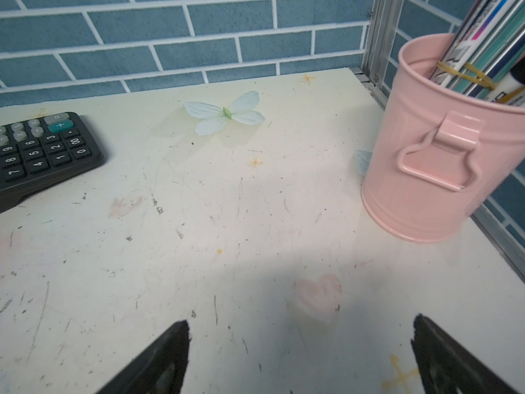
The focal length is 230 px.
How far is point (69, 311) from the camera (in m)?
0.16
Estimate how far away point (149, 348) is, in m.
0.08
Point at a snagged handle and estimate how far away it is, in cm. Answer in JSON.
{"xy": [458, 131], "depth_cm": 12.7}
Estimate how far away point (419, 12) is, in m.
0.30
